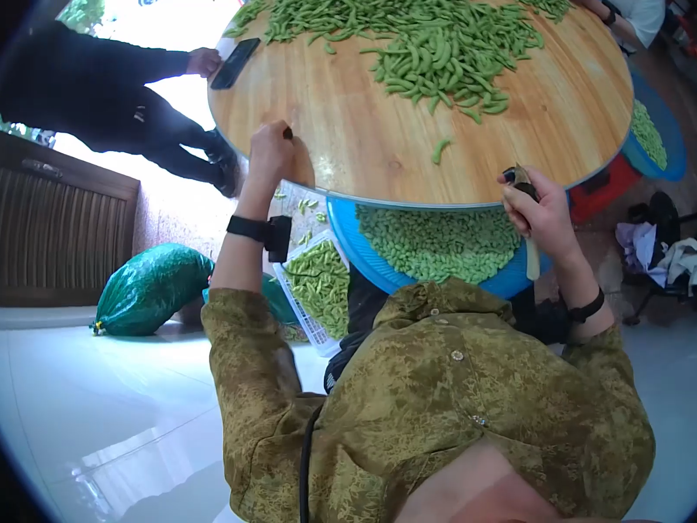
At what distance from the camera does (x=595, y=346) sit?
239mm

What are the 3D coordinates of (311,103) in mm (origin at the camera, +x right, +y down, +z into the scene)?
(-71, -281, 419)

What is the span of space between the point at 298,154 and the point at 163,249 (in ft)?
4.037

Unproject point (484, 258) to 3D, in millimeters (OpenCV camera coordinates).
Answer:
(250, -3, 451)

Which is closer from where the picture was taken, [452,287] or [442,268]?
[452,287]

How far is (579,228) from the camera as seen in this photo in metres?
0.949

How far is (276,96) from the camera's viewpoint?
43.9 cm

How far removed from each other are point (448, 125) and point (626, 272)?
4.203 ft

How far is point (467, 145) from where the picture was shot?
0.354m

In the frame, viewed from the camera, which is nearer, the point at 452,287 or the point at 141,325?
the point at 452,287

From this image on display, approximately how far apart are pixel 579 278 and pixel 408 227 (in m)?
0.316

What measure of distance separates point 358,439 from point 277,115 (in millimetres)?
504

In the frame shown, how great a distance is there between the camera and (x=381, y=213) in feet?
1.592

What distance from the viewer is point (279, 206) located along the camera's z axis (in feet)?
4.251

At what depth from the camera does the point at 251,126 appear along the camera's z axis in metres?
0.461

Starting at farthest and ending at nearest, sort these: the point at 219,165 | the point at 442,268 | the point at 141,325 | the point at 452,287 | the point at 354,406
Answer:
the point at 219,165 → the point at 141,325 → the point at 442,268 → the point at 452,287 → the point at 354,406

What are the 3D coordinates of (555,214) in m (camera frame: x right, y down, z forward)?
(0.225, -0.050, 0.225)

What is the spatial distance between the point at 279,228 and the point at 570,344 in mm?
480

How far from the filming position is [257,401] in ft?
0.716

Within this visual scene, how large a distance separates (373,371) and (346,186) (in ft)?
0.894

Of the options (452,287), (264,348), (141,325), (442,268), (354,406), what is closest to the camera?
(354,406)

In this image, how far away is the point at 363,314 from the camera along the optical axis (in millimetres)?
521

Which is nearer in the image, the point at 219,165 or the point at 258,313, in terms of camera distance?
the point at 258,313
